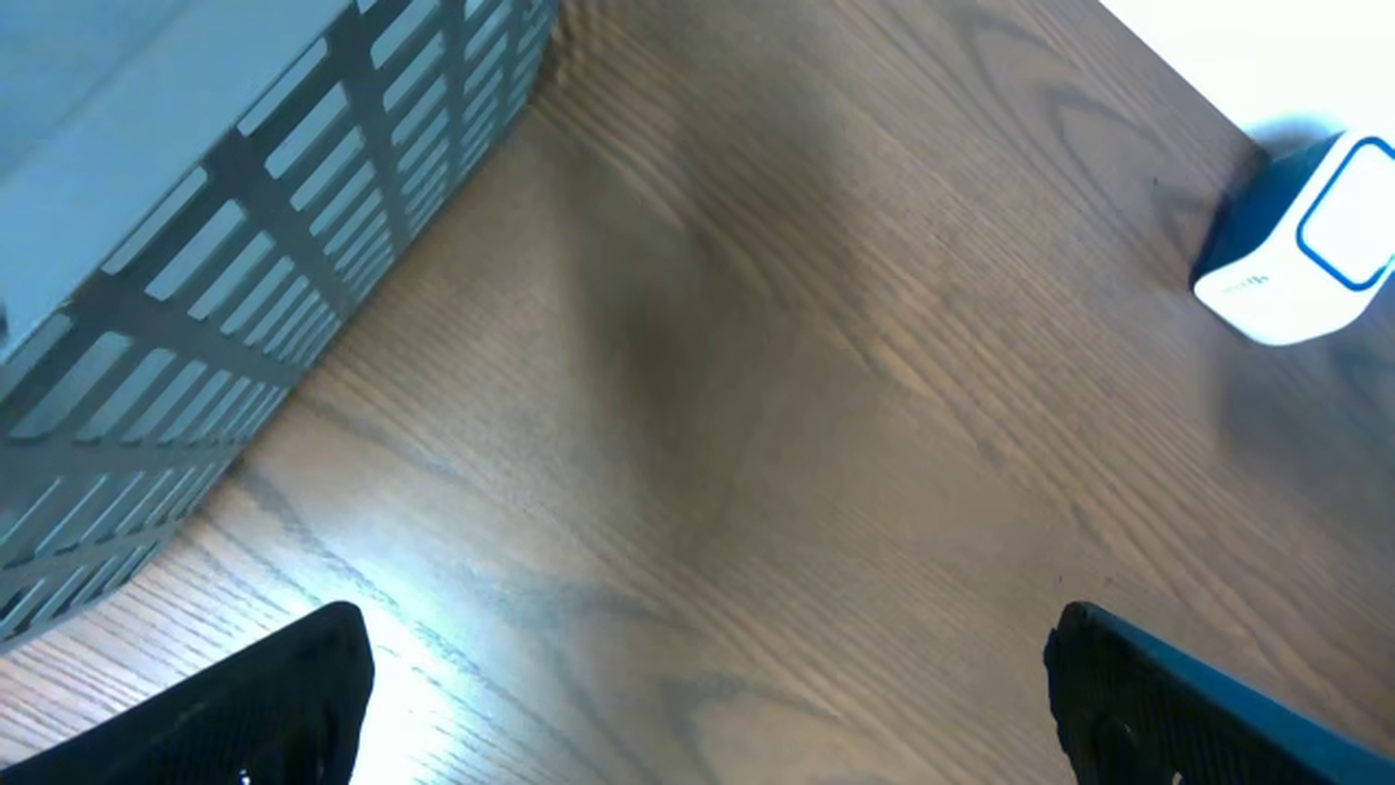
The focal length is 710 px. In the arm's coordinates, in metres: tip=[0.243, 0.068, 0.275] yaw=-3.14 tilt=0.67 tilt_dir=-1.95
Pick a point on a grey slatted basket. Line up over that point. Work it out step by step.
Grey slatted basket: pixel (147, 380)
Spot straight below the gripper: (539, 539)
Offset right in the picture ≈ -0.116 m
Offset up in the picture ≈ 0.048 m
Picture right, in the arm's axes = (cos(yaw), sin(yaw)) = (cos(-3.14), sin(-3.14)) = (-1.000, -0.002)
Picture up, in the arm's axes = (-sin(yaw), cos(yaw)) = (0.002, -1.000)
Move = offset right × picture right + offset up × picture up = -0.116 × (-1.000, -0.002) + 0.048 × (0.002, -1.000) = (0.116, -0.048) m
New position = tip + move = (0.243, 0.068) + (0.116, -0.048) = (0.359, 0.020) m
Distance to move = √(0.116² + (-0.048)²) = 0.126 m
Lined up before moving (within 0.02 m)? 0.126 ≥ 0.02, so no
